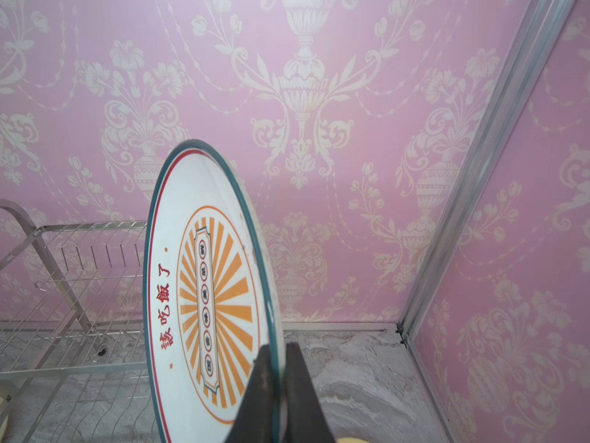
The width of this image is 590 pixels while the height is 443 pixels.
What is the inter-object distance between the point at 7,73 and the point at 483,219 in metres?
0.85

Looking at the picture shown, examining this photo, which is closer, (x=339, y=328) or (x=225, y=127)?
(x=225, y=127)

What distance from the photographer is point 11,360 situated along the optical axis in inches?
21.46

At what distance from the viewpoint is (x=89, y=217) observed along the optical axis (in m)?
0.50

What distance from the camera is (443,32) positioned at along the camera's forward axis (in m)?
0.38

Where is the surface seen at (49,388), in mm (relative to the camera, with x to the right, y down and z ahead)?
(-534, 338, 507)

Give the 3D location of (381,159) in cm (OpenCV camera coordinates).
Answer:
(16.1, -11.0, 48.1)

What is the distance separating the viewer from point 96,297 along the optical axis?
0.62 metres

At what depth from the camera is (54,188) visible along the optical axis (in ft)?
1.52

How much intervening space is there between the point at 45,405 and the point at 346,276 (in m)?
0.69

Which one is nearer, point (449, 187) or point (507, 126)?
point (507, 126)

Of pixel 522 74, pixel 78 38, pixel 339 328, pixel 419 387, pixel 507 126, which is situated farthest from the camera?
pixel 339 328

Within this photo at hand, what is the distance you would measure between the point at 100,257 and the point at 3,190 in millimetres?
213

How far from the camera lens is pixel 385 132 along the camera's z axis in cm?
45.5

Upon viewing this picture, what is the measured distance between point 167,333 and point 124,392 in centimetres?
50.5

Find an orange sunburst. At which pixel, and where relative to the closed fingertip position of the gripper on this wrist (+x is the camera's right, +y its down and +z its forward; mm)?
[204, 292], offset (-48, -8, 56)

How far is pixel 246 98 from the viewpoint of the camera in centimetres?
40.9

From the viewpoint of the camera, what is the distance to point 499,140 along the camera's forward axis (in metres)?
0.44
